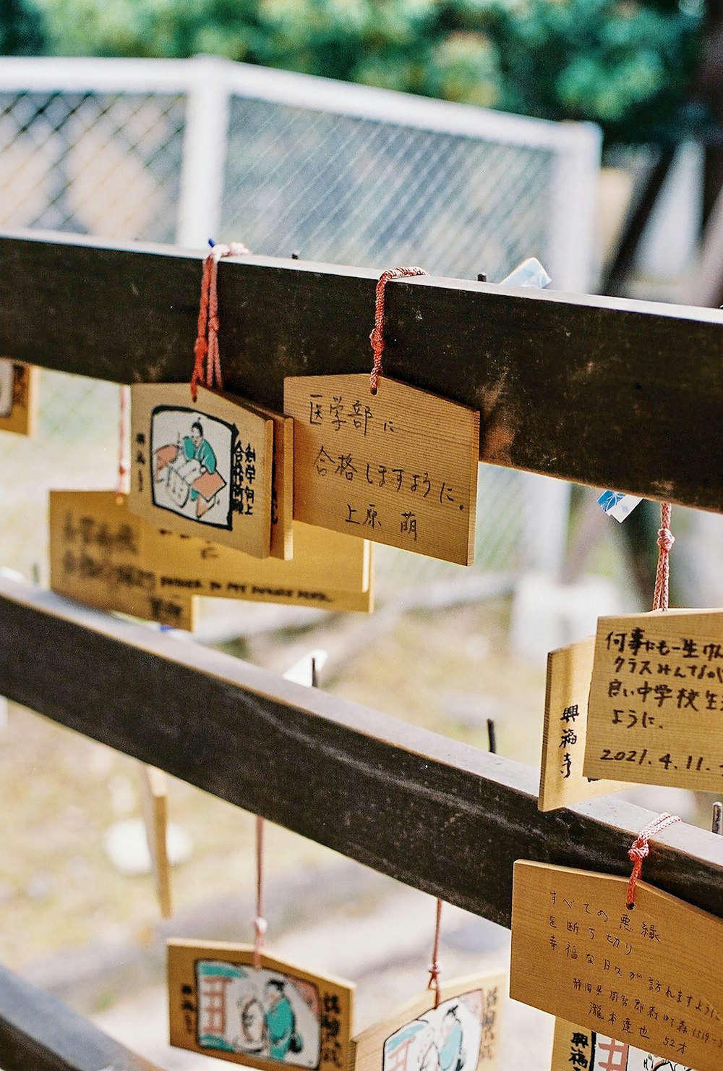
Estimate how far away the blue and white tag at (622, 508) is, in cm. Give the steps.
Opposite edges: (640, 497), (618, 522)
Actual size: about 2.3 cm
Size in the image = sqrt((640 - 618)^2 + (522 - 497)^2) = 33 px
Focal length: about 1050 px
Distance from the camera = focal length * actual size / size in the image = 1050 * 2.3 / 33 = 73.2 cm
